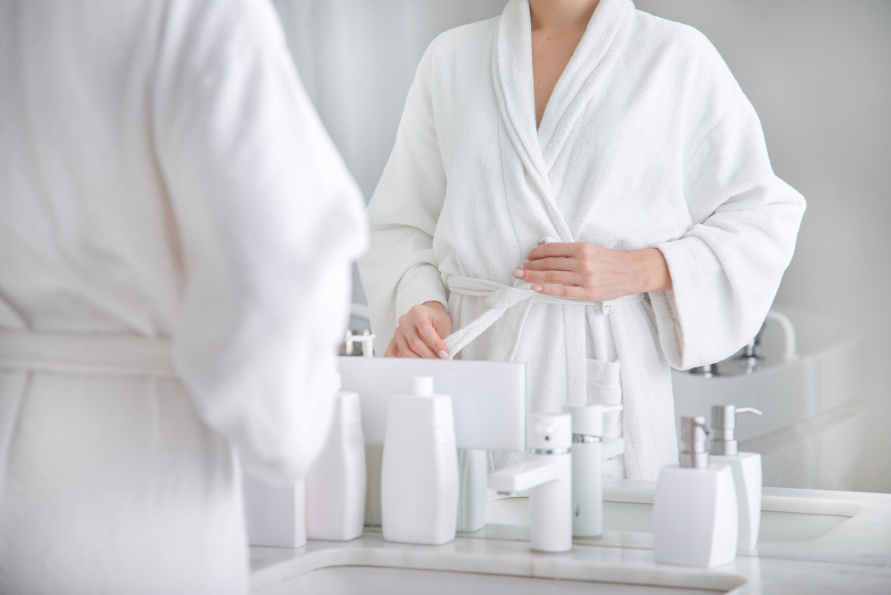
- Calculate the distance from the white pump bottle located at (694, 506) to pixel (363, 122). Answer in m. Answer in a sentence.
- It's about 0.74 m.
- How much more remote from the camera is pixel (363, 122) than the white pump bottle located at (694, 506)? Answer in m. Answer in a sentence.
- Pixel (363, 122) is farther by 0.45 m.
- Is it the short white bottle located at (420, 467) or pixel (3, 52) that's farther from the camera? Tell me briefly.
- The short white bottle located at (420, 467), by depth.
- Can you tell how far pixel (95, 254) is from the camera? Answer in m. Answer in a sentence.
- Its depth is about 1.07 m.
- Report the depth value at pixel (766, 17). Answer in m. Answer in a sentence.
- I'd say 1.70 m.
